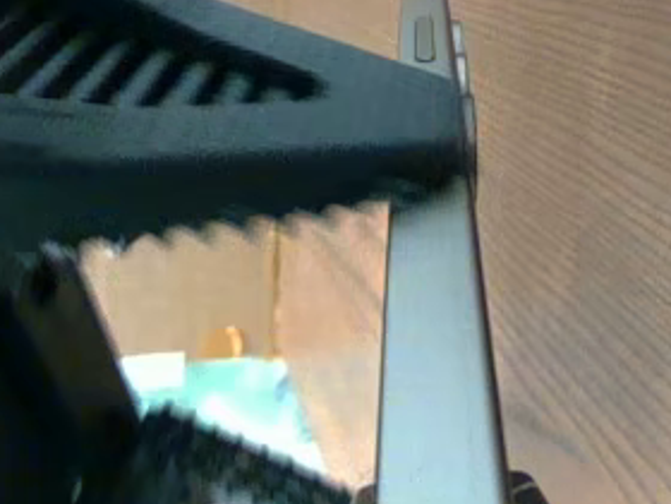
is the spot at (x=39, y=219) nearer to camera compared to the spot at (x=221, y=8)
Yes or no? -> Yes
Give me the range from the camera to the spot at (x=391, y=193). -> Somewhere near 8.4 cm.
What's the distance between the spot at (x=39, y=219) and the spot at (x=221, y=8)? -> About 3.6 cm apart.
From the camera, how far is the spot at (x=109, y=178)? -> I'd estimate 7.3 cm.
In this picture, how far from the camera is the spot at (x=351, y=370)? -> Approximately 57.7 cm.
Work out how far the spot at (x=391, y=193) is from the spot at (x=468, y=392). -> They're about 2.4 cm apart.
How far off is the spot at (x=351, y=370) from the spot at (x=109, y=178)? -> Straight line: 51.4 cm.
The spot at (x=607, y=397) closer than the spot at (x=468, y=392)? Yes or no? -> No
